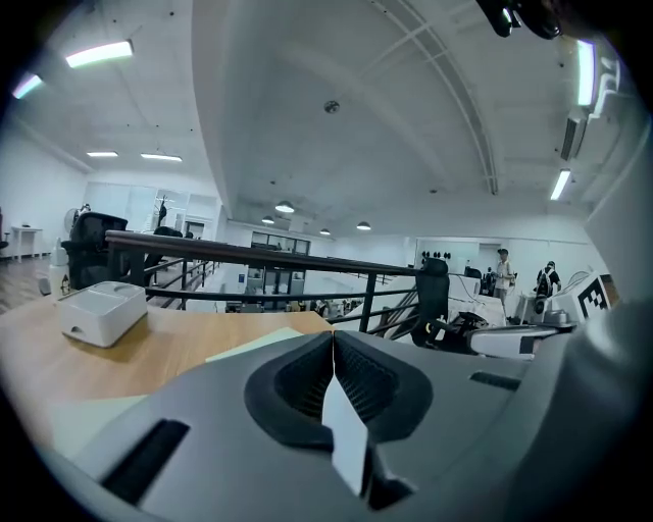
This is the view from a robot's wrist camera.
the surface at (346,150) further from lens than the surface at (279,118)
a. No
b. Yes
Answer: b
Compare the depth of the surface at (291,149) and the surface at (448,200); which is closer to the camera?
a. the surface at (448,200)
b. the surface at (291,149)
Answer: b
Camera-wise, the surface at (284,127) or the surface at (321,188), which is closer?
a. the surface at (321,188)
b. the surface at (284,127)
Answer: b
So how far away from us is the surface at (282,189) in this picture?
a. 34.7ft
b. 14.7ft
c. 22.6ft
d. 53.2ft
Answer: b
dist the surface at (282,189) to the surface at (321,188)?
a. 4.1ft
b. 7.1ft
Answer: a
Calculate the distance from the surface at (448,200) to the surface at (346,150).
a. 11.7ft
b. 7.5ft
Answer: a
